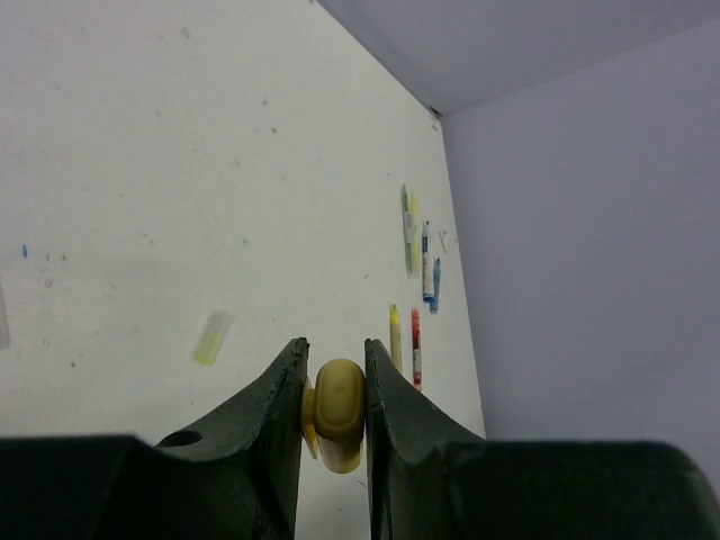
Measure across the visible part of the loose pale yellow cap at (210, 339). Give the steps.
True size ≈ 4.4 cm
Edge pixels: (200, 365), (223, 310)
Apparent size = √((223 − 200)² + (365 − 310)²) = 60 px
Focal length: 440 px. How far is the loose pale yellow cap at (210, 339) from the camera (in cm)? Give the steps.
Distance from the camera = focal length × true size / apparent size = 440 × 4.4 / 60 = 32.3 cm
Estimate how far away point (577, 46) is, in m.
0.74
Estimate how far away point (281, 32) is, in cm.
45.8
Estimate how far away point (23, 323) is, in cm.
21.8
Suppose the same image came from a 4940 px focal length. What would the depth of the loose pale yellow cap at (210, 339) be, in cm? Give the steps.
Distance from the camera = focal length × true size / apparent size = 4940 × 4.4 / 60 = 362.3 cm
